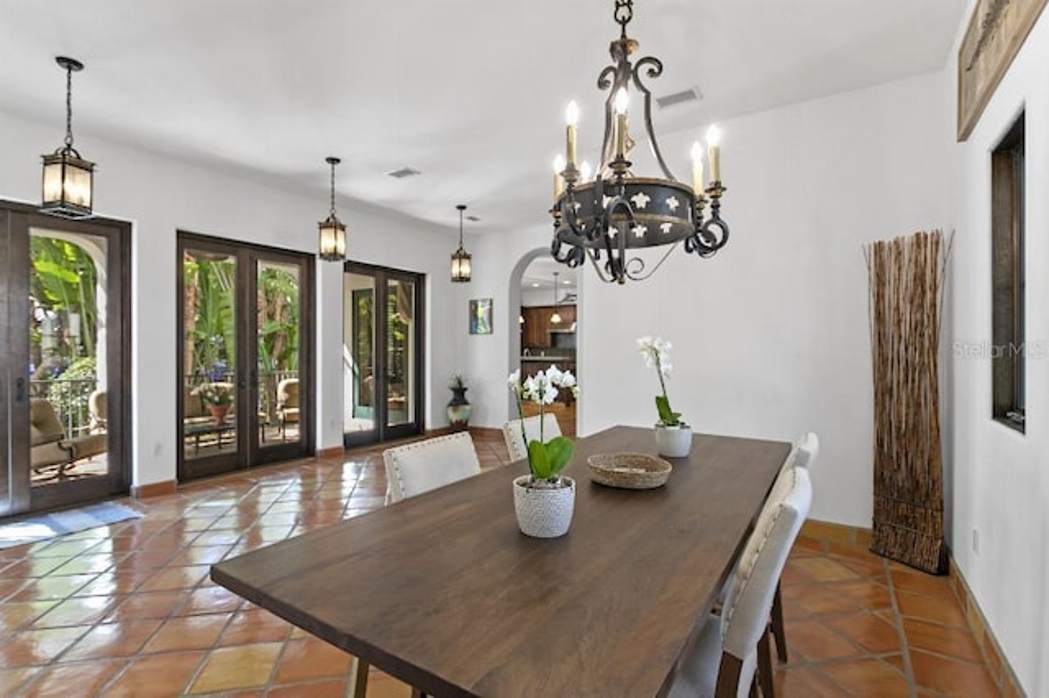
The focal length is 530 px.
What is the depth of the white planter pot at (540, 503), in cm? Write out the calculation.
Edge pixels: (530, 475), (530, 537)
Physical span ≈ 16.6 cm
Span in pixels = 537 − 475 = 62 px
Depth = focal length × physical span / span in pixels = 530 × 16.6 / 62 = 141.9 cm
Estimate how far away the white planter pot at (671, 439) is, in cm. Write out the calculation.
Edge pixels: (655, 440), (692, 440)
Physical span ≈ 16.8 cm
Span in pixels = 692 − 655 = 37 px
Depth = focal length × physical span / span in pixels = 530 × 16.8 / 37 = 240.6 cm
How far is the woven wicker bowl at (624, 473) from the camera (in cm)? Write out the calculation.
Edge pixels: (588, 471), (671, 471)
Physical span ≈ 30.7 cm
Span in pixels = 671 − 588 = 83 px
Depth = focal length × physical span / span in pixels = 530 × 30.7 / 83 = 196.0 cm
